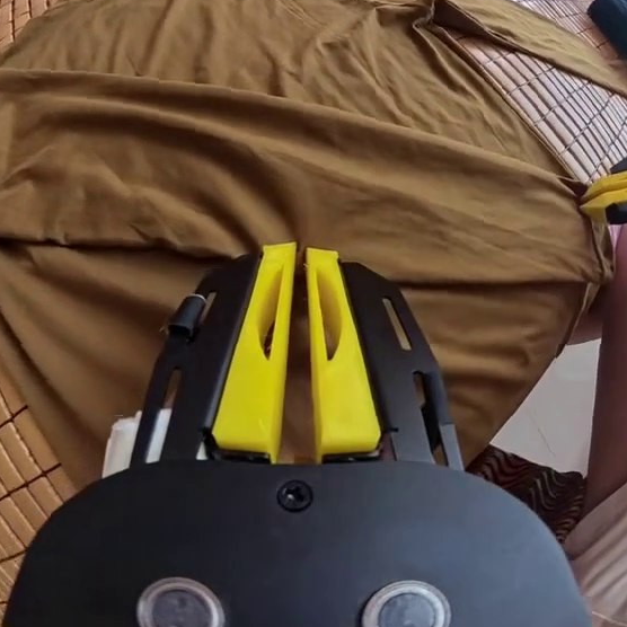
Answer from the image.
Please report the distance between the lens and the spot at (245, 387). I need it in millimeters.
Around 75mm.

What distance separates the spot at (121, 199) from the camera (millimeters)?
The spot at (121, 199) sits about 152mm away.

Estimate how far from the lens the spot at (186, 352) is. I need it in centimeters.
That's 8.0cm.

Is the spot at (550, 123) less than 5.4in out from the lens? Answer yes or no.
No.

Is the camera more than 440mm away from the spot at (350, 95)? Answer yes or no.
No.

